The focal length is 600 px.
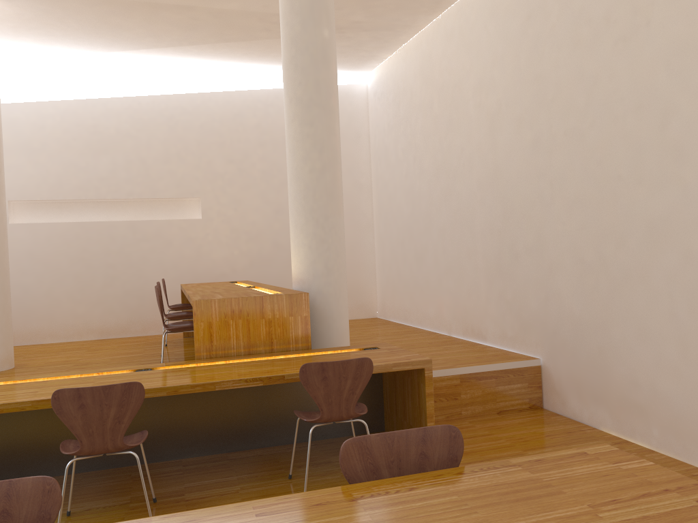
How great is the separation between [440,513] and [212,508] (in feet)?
1.86

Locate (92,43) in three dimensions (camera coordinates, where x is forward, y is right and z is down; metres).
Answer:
(6.42, -2.72, -2.32)

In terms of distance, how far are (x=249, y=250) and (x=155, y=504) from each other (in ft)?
15.5

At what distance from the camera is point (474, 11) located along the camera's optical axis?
529 centimetres

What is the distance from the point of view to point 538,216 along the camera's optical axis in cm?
452

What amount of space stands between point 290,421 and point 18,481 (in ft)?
8.32

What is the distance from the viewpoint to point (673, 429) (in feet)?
11.2

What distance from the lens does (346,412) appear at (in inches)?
122

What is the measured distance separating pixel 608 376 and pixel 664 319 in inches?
24.6

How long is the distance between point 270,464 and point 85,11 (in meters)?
4.55

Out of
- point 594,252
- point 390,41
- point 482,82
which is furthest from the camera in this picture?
point 390,41

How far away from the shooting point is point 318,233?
4.53 metres

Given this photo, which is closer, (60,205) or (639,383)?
(639,383)

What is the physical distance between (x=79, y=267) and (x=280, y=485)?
480cm

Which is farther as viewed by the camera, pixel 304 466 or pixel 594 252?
pixel 594 252

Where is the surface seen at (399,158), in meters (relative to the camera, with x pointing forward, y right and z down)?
(7.09, 0.60, -1.21)

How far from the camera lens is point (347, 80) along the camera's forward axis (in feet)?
26.6

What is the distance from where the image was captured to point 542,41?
4.37m

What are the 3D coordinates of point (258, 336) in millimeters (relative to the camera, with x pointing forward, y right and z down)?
(3965, -597, 490)

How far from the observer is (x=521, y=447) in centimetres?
370

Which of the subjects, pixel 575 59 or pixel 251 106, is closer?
pixel 575 59

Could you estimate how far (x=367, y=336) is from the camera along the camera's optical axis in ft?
20.6

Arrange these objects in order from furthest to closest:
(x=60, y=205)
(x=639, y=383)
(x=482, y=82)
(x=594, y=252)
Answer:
(x=60, y=205) > (x=482, y=82) > (x=594, y=252) > (x=639, y=383)
